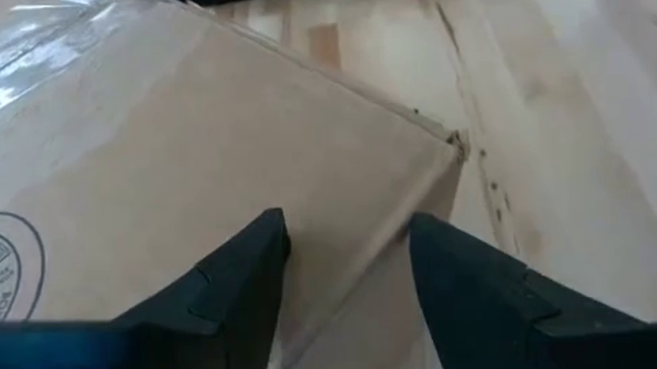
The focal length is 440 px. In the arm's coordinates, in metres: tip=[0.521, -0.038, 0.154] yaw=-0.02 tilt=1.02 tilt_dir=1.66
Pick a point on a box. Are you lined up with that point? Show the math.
Box: pixel (140, 151)
Going straight down, the gripper lands at: (347, 237)
Gap right in the picture ~ -0.063 m
Gap up in the picture ~ 0.033 m
Picture right, in the arm's axes = (cos(yaw), sin(yaw)) = (cos(-0.02), sin(-0.02)) = (1.000, -0.020)
Picture up, in the arm's axes = (-sin(yaw), cos(yaw)) = (0.020, 1.000)
Move = gap right * picture right + gap up * picture up = -0.063 * (1.000, -0.020) + 0.033 * (0.020, 1.000) = (-0.062, 0.034) m
Goal = tip + move = (0.521, -0.038) + (-0.062, 0.034) = (0.459, -0.004) m
Length of the move = sqrt((-0.062)**2 + 0.034**2) = 0.071 m
Lined up (within 0.02 m)? 0.071 >= 0.02, so no
